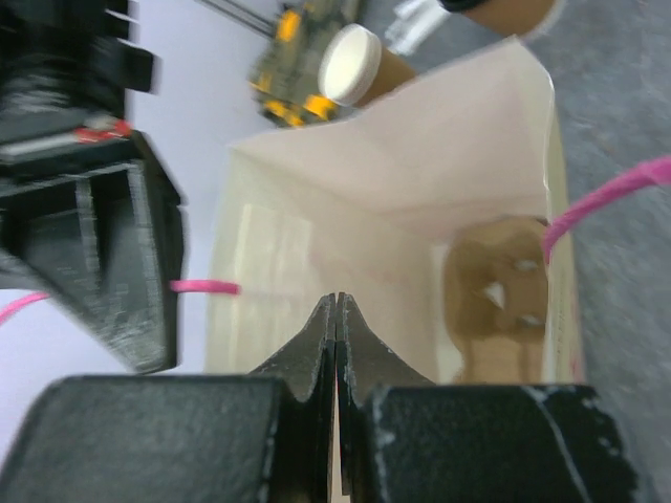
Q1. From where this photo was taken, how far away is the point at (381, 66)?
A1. 46.1 centimeters

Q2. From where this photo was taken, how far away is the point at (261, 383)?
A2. 3.4 centimeters

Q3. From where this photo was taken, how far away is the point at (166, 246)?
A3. 16.5 centimeters

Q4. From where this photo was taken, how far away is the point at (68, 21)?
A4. 18.9 centimeters

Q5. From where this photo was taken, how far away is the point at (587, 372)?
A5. 31.2 centimeters

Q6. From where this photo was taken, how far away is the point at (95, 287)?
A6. 15.2 centimeters

